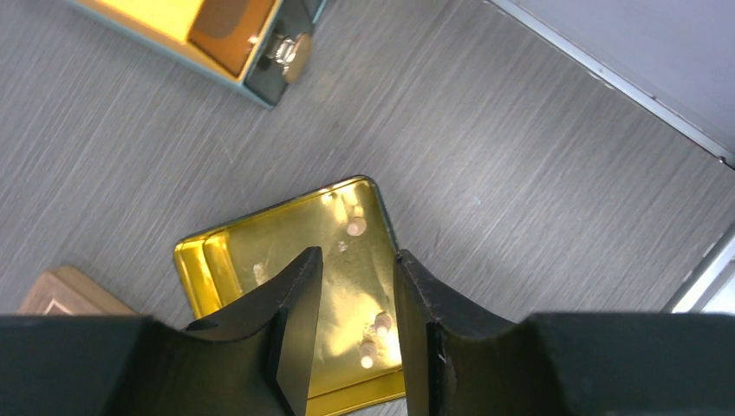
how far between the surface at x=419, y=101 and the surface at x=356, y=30 8.3 cm or so.
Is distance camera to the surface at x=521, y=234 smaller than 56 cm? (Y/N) Y
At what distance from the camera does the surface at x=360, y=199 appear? It's about 32.7 cm away.
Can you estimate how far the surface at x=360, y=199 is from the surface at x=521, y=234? About 14.0 cm, straight-line.
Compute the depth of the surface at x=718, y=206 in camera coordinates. 30.5 cm, roughly.
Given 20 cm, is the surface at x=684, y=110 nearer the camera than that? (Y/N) N
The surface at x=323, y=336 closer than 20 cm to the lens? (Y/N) N
